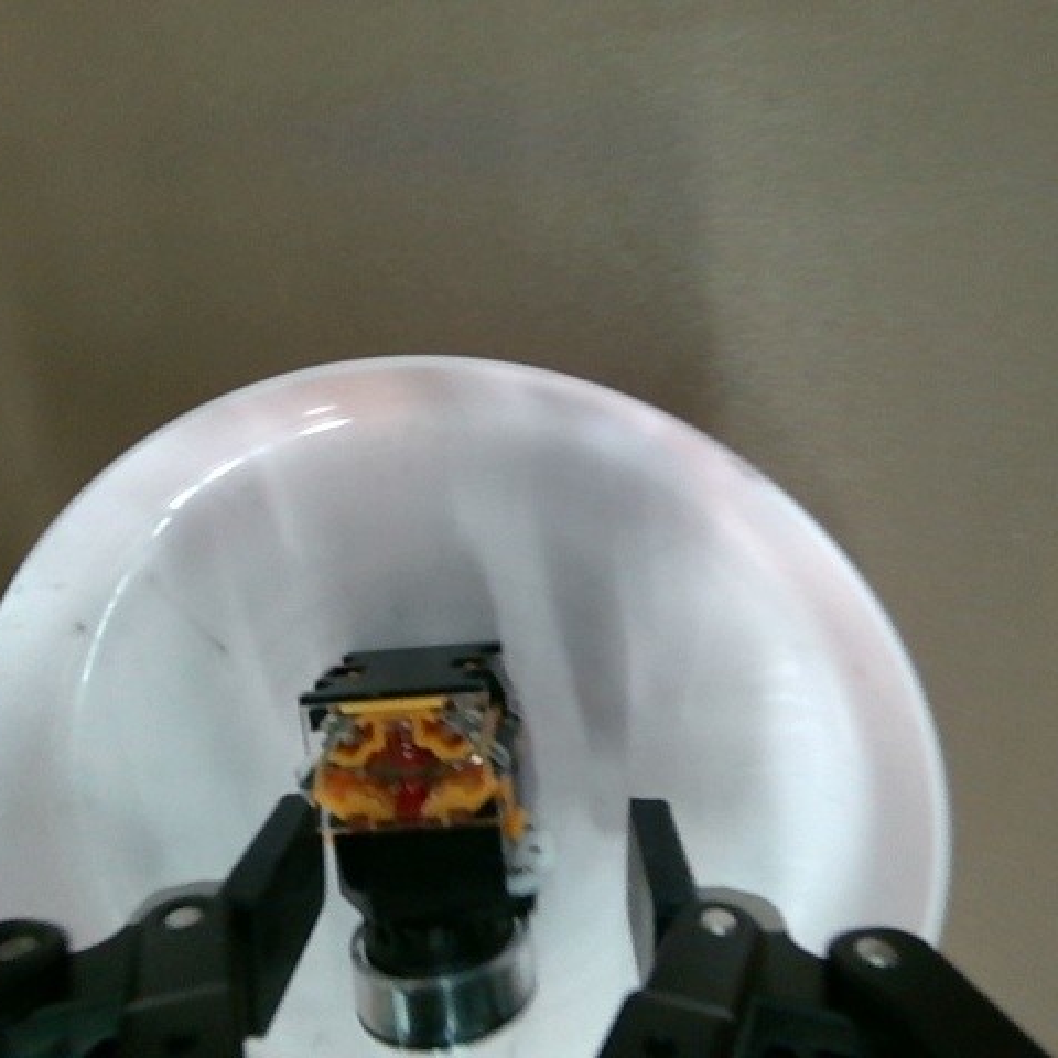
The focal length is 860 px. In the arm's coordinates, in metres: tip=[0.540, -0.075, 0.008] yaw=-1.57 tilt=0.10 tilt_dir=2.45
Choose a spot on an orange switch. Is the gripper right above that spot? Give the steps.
Orange switch: at (411, 794)
Spot straight below the gripper: (480, 843)
Offset right in the picture ~ -0.010 m
Offset up in the picture ~ 0.018 m
Picture right, in the arm's axes = (cos(yaw), sin(yaw)) = (cos(-1.57), sin(-1.57)) = (0.001, -1.000)
Picture up, in the arm's axes = (-sin(yaw), cos(yaw)) = (1.000, 0.001)
Move = offset right * picture right + offset up * picture up = -0.010 * (0.001, -1.000) + 0.018 * (1.000, 0.001) = (0.018, 0.010) m
New position = tip + move = (0.540, -0.075) + (0.018, 0.010) = (0.558, -0.065) m
Length of the move = sqrt(0.018**2 + 0.010**2) = 0.021 m
Lined up (within 0.02 m)? 0.021 >= 0.02, so no
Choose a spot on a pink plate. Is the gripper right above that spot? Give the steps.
Pink plate: at (752, 574)
Spot straight below the gripper: (480, 843)
Offset right in the picture ~ 0.051 m
Offset up in the picture ~ 0.052 m
Picture right, in the arm's axes = (cos(yaw), sin(yaw)) = (cos(-1.57), sin(-1.57)) = (0.001, -1.000)
Picture up, in the arm's axes = (-sin(yaw), cos(yaw)) = (1.000, 0.001)
Move = offset right * picture right + offset up * picture up = 0.051 * (0.001, -1.000) + 0.052 * (1.000, 0.001) = (0.052, -0.051) m
New position = tip + move = (0.540, -0.075) + (0.052, -0.051) = (0.592, -0.126) m
Length of the move = sqrt(0.052**2 + (-0.051)**2) = 0.073 m
Lined up (within 0.02 m)? 0.073 >= 0.02, so no
